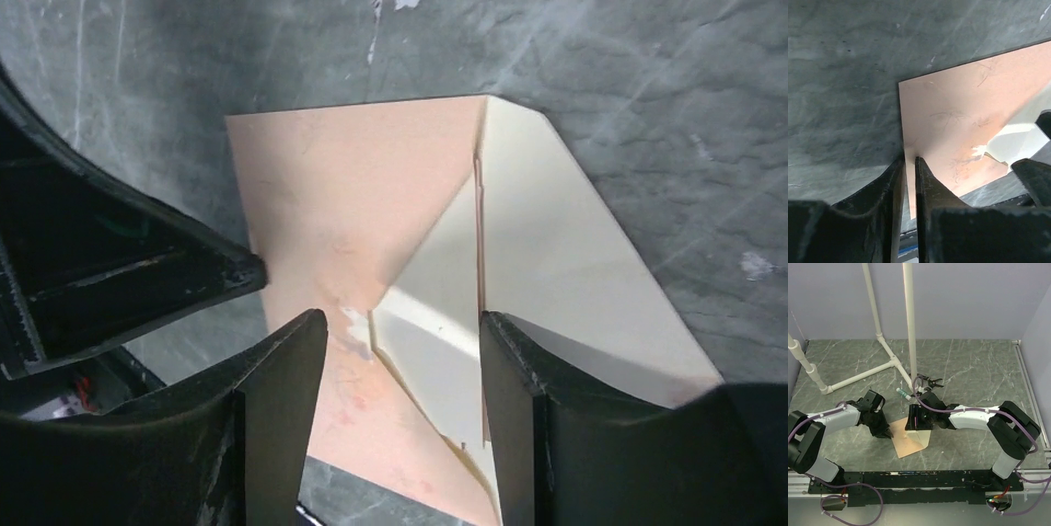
How far should the hand move laterally to line up with the envelope at (331, 186)? Answer in m. Format: JSON Use signs: + is right.
Answer: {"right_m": -0.026}
Tell me how much farther the gripper must advance to line up with the envelope at (331, 186). Answer in m. Format: JSON
Answer: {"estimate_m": 0.047}
